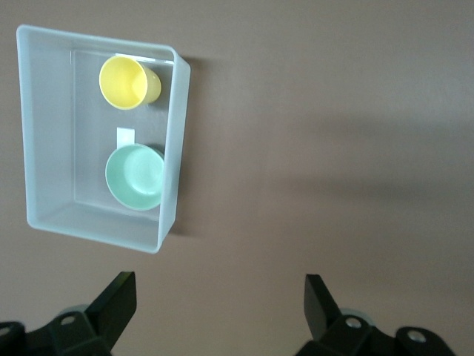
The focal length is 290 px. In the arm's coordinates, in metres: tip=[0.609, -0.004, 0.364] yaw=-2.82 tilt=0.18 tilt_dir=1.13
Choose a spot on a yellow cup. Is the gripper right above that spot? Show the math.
Yellow cup: at (129, 84)
Spot straight below the gripper: (258, 171)
Gap right in the picture ~ -0.220 m
Gap up in the picture ~ 0.156 m
Picture right, in the arm's axes = (cos(yaw), sin(yaw)) = (cos(-2.82), sin(-2.82)) = (-0.949, -0.316)
Picture up, in the arm's axes = (-sin(yaw), cos(yaw)) = (0.316, -0.949)
Move = gap right * picture right + gap up * picture up = -0.220 * (-0.949, -0.316) + 0.156 * (0.316, -0.949) = (0.258, -0.079) m
New position = tip + move = (0.609, -0.004) + (0.258, -0.079) = (0.867, -0.083) m
Length of the move = sqrt(0.258**2 + (-0.079)**2) = 0.270 m
Lined up (within 0.02 m)? 0.270 >= 0.02, so no
